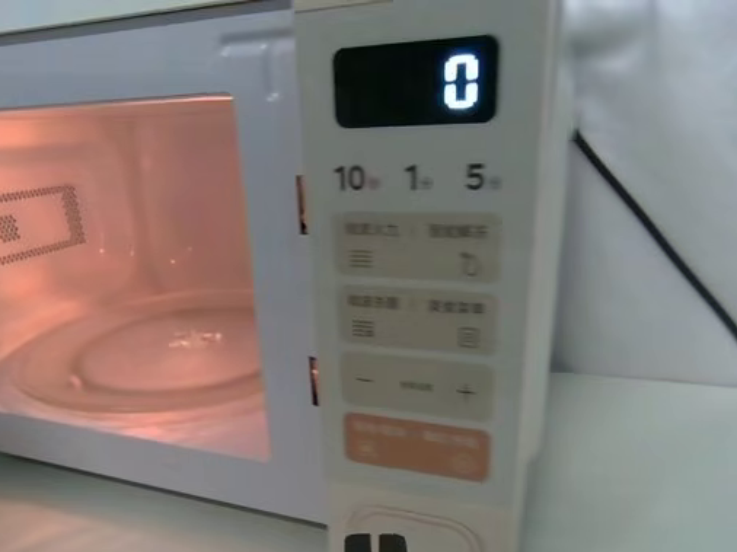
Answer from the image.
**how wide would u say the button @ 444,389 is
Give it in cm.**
Best guess: 2.1 cm.

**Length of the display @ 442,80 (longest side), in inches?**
2.0 in or so.

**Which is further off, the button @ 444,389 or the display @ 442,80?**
Looks like the button.

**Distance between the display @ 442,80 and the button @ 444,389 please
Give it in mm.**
I'd say 103 mm.

